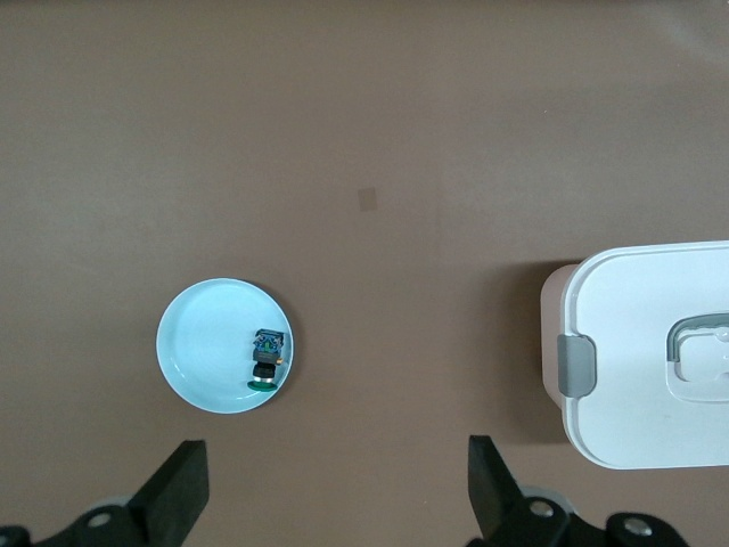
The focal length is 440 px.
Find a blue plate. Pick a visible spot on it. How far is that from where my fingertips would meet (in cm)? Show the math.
Where the fingertips would meet: at (340, 445), depth ≈ 16.4 cm
Blue plate: at (205, 348), depth ≈ 60.6 cm
Ahead = object depth - fingertip depth = 60.6 - 16.4 = 44.2 cm
Right of the fingertips ≈ -21.3 cm
Down from the fingertips ≈ 3.4 cm
Straight-line distance = sqrt(ahead^2 + right^2 + down^2) = sqrt(44.2^2 + (-21.3)^2 + 3.4^2) = 49.2 cm
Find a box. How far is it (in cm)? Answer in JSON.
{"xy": [649, 364], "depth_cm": 45.0}
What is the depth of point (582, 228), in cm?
59.6
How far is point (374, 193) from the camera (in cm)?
59.4
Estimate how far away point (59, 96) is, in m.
0.586
